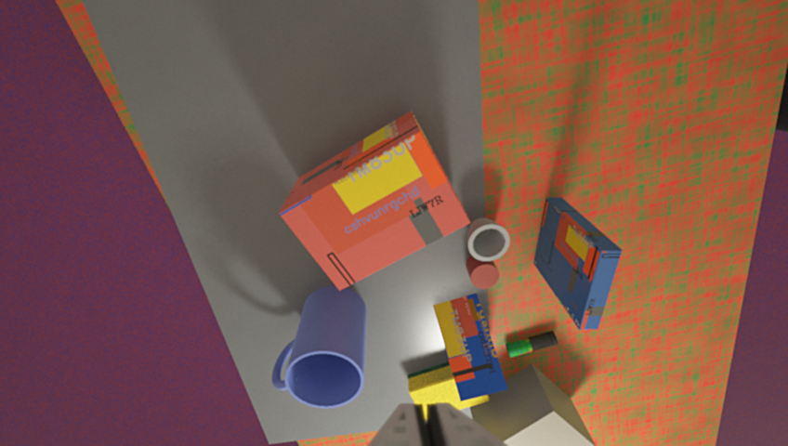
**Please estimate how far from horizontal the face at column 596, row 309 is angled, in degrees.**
0 deg

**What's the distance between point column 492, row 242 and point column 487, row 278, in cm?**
4.2 cm

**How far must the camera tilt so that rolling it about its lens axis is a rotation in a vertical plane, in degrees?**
64 deg

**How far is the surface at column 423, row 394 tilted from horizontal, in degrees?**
1 deg

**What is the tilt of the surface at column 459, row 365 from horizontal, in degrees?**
43 deg

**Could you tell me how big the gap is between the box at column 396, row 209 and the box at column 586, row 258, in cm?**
10.8 cm

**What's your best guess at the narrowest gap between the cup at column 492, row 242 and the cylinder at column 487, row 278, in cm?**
0.9 cm

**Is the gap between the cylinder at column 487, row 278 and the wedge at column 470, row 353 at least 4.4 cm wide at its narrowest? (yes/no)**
no

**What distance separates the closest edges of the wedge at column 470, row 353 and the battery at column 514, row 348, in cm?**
2.0 cm

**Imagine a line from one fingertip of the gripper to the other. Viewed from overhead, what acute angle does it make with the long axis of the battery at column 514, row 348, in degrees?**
19 deg

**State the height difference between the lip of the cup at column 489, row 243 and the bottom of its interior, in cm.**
3.3 cm

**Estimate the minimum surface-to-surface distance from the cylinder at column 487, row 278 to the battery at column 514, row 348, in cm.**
11.6 cm

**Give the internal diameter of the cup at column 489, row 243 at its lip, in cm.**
3.6 cm

